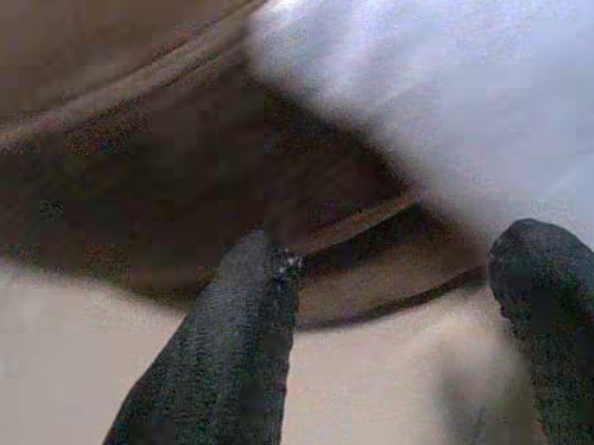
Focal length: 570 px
the spot at pixel (349, 437) distance from lens:
17.5 in
foreground pick, the spot at pixel (215, 381) vs the spot at pixel (438, 441):
the spot at pixel (215, 381)
depth reading for the spot at pixel (219, 149):
7.4 in
the spot at pixel (207, 318) camera distance:
2.9 in
direct distance the spot at pixel (349, 437)–the spot at pixel (438, 441):
2.8 in
the spot at pixel (534, 295) to the spot at pixel (215, 381) dist:
2.0 in
sensor-to-spot at pixel (237, 441) distance:
2.6 in
measured depth of the spot at pixel (534, 295):
3.4 in
